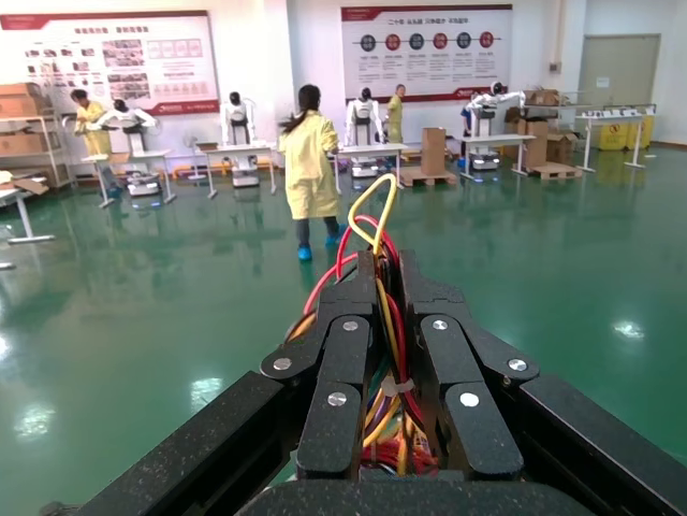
Q: What's the depth to the spot at 301,373? (Unit: cm)
A: 10.5 cm
Q: Depth estimate for the spot at 462,380, please. (Unit: cm)
A: 9.9 cm
Q: Give me the depth of the spot at 301,381. (Unit: cm)
A: 10.5 cm
Q: What's the distance to the spot at 313,457 from the camera position? (Unit: cm)
A: 8.1 cm
Q: Could you estimate how far the spot at 473,443 is from the camera? (Unit: cm)
A: 8.2 cm
Q: The spot at 473,443 to the spot at 301,381, how far? (Unit: cm)
A: 4.1 cm
Q: Tell me how far into the scene the spot at 481,443 sits, measured from the camera. (Unit: cm)
A: 8.2 cm
